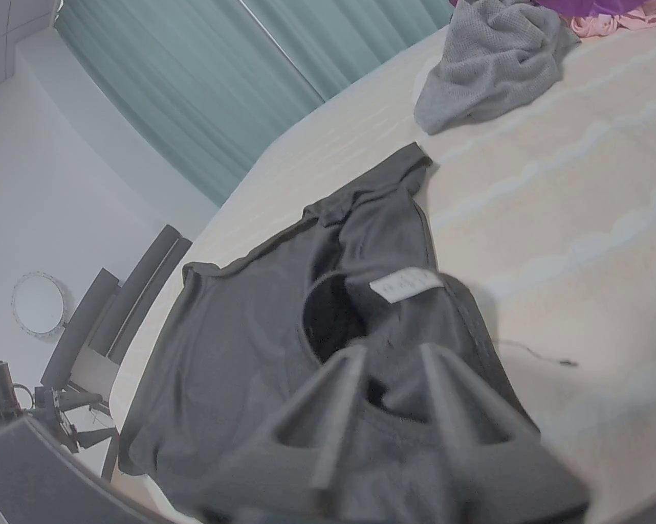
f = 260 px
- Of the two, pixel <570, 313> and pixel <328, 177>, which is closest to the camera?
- Pixel <570, 313>.
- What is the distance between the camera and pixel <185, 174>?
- It's 236.3 cm away.
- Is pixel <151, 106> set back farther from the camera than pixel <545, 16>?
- yes
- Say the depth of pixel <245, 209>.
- I'd say 71.9 cm.
